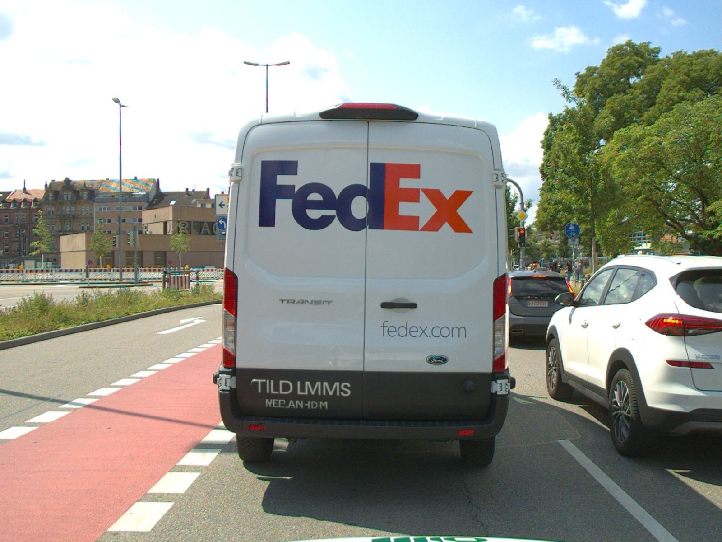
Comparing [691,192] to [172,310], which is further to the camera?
[691,192]

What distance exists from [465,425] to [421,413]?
30 cm

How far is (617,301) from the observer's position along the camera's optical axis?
23.2 ft

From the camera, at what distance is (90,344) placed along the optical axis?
13665 mm

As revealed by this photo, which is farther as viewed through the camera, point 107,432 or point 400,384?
point 107,432

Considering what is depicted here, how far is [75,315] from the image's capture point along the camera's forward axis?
16.7 meters

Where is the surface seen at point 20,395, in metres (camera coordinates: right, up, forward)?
(-3.92, -1.37, 8.58)

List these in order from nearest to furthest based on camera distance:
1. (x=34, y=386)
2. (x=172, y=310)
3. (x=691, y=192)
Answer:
(x=34, y=386) < (x=172, y=310) < (x=691, y=192)

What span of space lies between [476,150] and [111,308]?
51.2ft

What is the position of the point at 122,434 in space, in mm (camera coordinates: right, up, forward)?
(-2162, -1414, 6733)

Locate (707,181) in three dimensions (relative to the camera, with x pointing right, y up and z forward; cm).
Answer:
(1664, 410, 3434)

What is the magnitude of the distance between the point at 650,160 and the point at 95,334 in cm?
2633

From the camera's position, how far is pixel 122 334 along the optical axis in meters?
15.7

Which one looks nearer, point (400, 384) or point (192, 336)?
point (400, 384)

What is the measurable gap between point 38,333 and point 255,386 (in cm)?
1106

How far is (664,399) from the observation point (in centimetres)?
547

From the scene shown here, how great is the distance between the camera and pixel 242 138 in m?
4.92

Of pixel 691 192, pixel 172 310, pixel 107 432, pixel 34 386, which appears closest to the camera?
pixel 107 432

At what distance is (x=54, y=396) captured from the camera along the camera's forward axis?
8.56 m

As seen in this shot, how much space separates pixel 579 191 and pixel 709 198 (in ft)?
49.1

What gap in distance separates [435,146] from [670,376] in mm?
2496

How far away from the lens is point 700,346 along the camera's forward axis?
212 inches

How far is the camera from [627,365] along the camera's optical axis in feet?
20.6
